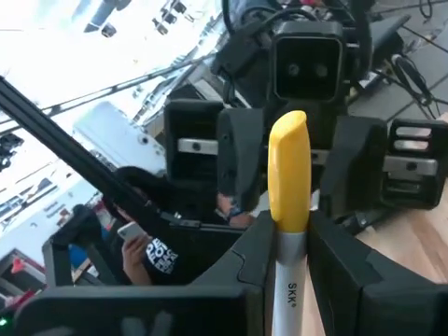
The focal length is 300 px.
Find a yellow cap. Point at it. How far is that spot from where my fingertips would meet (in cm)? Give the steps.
Where the fingertips would meet: pixel (290, 221), depth ≈ 10.9 cm
Yellow cap: pixel (288, 173), depth ≈ 9.2 cm
Forward = object depth - fingertip depth = 9.2 - 10.9 = -1.7 cm
Right of the fingertips ≈ -0.2 cm
Down from the fingertips ≈ -1.7 cm
Straight-line distance = √(forward² + right² + down²) = √((-1.7)² + (-0.2)² + (-1.7)²) = 2.4 cm
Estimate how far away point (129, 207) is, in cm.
55.7
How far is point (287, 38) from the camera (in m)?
0.19
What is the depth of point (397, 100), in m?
2.78
